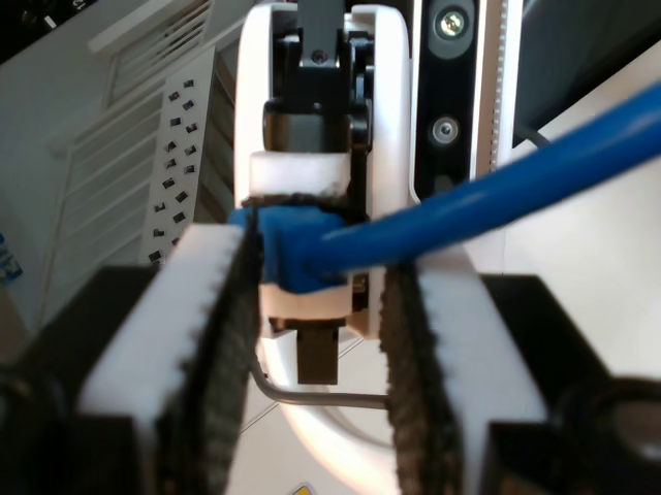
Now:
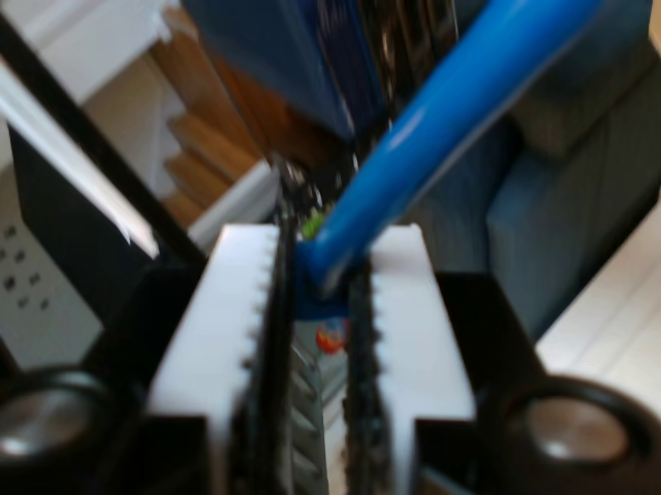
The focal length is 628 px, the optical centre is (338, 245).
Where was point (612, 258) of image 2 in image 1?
[611, 77]
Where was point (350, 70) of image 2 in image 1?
out of view
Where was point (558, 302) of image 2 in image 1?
[548, 108]
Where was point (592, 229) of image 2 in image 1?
[605, 32]
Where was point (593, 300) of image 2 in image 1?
[580, 116]
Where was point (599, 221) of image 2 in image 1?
[615, 24]
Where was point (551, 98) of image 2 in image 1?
out of view
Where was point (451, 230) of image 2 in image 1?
out of view
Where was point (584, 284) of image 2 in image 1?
[577, 96]
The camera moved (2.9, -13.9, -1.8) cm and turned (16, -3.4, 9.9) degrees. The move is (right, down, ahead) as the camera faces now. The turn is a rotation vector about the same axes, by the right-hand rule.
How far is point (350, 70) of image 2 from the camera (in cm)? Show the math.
Match in image 1: out of view, so can't triangulate
Estimated depth ≈ 46.9 cm
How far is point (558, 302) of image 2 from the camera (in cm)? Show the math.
Match in image 1: (548, 108)
Lens distortion: small
With the camera's turn undone = (548, 108) rotated by (-16, 3.4, -9.9) degrees = (572, 247)
Disparity in y = 247 - 302 = -55 px
Pixels from centre = 247 - 245 = 2 px
Depth = (focal length · move down - pixels from centre · move ahead) / disparity = (628 · (-13.9) - 2 · (-1.8)) / (-55) = (-8729.2 - (-3.6)) / (-55) = -8725.6 / (-55) = 158.6 cm
